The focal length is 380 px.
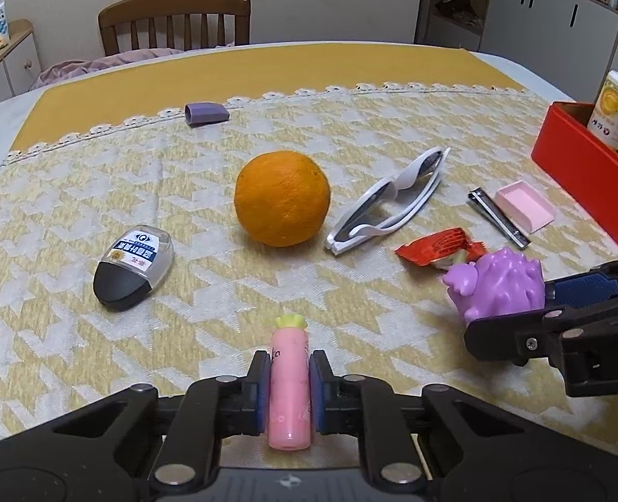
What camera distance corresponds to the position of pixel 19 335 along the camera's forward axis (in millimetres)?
171

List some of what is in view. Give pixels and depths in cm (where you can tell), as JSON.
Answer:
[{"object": "white jar", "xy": [615, 108]}, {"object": "houndstooth tablecloth", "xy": [200, 172], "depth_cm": 27.8}]

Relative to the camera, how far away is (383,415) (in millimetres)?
80

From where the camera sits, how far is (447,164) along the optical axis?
0.310 metres

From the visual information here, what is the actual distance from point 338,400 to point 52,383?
0.499ft

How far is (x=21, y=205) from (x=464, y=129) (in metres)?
0.413

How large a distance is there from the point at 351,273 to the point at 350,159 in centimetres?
11.8

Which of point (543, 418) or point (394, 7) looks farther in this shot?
point (394, 7)

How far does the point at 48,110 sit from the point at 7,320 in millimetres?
313

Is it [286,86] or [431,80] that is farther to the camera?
[431,80]

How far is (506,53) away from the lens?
2.098 metres

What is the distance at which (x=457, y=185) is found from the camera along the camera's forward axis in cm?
28.9

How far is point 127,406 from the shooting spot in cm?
8.2

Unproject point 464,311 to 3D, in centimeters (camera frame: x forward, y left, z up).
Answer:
(16.8, -7.3, -2.7)

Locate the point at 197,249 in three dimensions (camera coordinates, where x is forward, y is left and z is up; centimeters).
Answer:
(22.5, 6.7, 0.1)

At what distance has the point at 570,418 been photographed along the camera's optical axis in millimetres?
158

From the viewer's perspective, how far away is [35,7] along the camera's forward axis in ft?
2.377

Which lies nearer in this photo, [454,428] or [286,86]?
[454,428]
